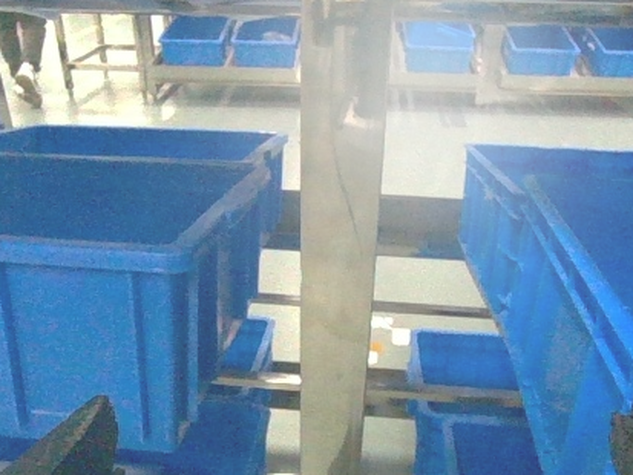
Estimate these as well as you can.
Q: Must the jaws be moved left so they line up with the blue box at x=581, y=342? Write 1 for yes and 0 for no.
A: 0
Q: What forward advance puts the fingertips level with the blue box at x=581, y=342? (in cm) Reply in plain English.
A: The blue box at x=581, y=342 is 25.9 centimetres ahead.
